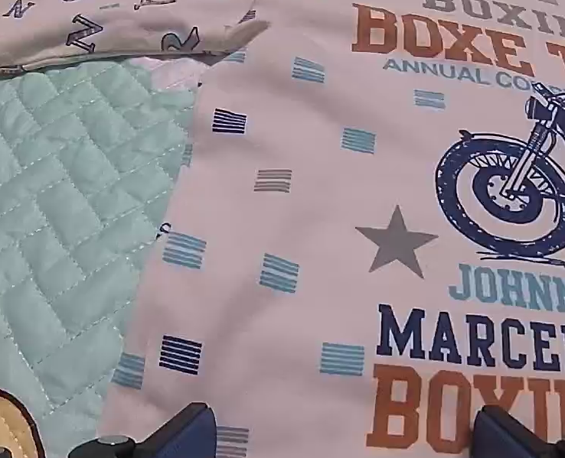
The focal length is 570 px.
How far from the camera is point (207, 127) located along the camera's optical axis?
8.02 inches

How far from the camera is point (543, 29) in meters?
0.261

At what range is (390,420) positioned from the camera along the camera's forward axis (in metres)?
0.148

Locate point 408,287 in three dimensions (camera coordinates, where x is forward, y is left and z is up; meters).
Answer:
(0.173, -0.039, -0.018)

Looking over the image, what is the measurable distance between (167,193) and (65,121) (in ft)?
0.203

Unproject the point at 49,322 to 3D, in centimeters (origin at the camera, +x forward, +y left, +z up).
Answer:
(16.8, 7.4, -2.8)

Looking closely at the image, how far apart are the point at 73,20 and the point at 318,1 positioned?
0.376 ft

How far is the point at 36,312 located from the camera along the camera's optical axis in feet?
0.558

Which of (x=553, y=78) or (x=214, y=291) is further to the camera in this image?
(x=553, y=78)

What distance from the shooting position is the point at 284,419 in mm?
150

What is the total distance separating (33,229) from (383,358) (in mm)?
126

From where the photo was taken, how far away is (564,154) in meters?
0.209

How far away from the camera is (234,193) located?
19.1 cm

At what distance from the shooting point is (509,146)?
0.210 m

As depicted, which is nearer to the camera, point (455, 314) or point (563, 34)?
point (455, 314)

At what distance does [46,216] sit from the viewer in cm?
19.2

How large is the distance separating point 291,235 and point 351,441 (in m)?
0.068

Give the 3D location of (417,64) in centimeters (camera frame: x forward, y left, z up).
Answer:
(23.7, -5.7, 7.2)

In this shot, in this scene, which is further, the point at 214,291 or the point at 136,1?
the point at 136,1

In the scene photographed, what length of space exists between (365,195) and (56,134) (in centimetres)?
12.4

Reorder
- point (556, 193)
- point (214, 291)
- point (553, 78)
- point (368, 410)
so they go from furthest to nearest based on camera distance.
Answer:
1. point (553, 78)
2. point (556, 193)
3. point (214, 291)
4. point (368, 410)

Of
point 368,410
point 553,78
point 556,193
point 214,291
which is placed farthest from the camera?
point 553,78
